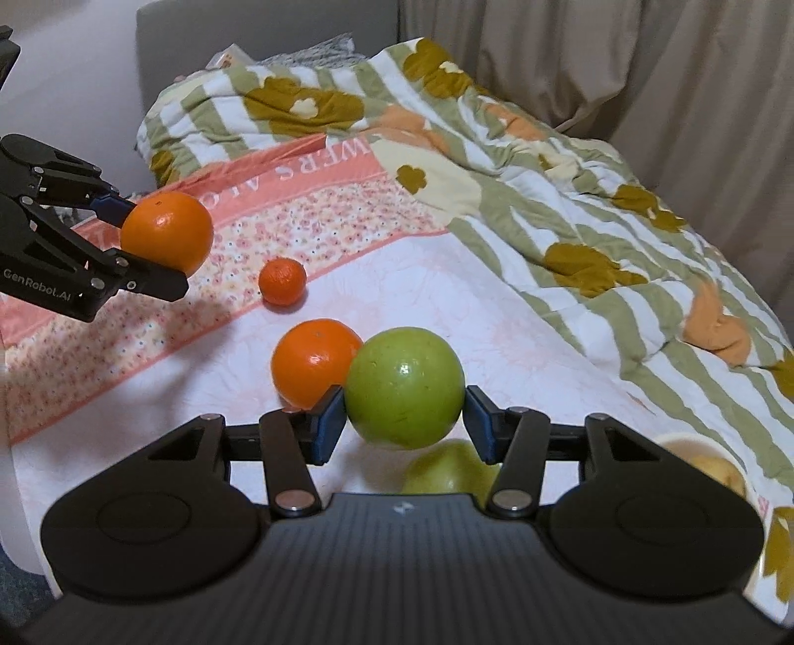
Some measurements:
A gripper closing on the green apple @ column 406, row 381 needs an opening of about 4 cm.
The vector from the large orange @ column 169, row 231 to the green apple @ column 406, row 381 has a length of 15 cm.
